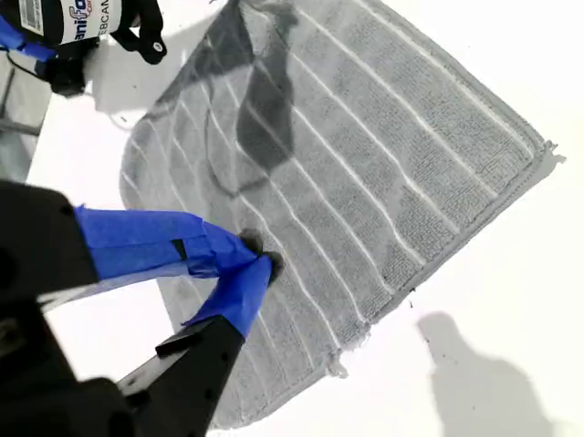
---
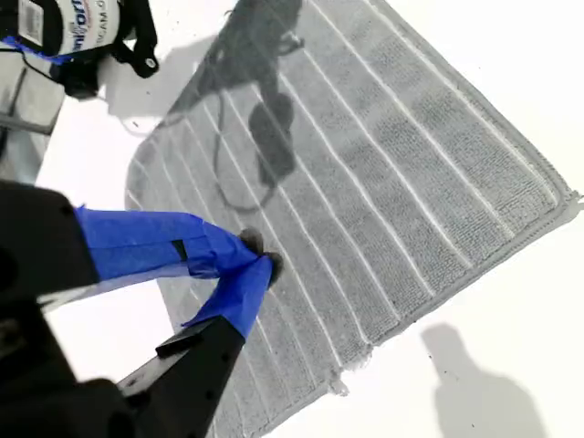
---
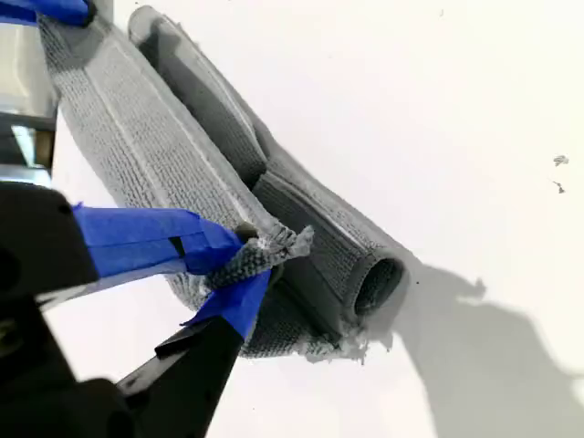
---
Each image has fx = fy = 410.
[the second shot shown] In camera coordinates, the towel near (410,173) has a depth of 0.23m.
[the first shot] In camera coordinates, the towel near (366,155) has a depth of 0.24m.
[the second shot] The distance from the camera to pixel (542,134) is 0.19m.
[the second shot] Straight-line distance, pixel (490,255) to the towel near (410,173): 0.06m.
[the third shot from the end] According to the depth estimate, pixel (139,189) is 0.42m from the camera.
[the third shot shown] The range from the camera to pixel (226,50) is 0.26m.
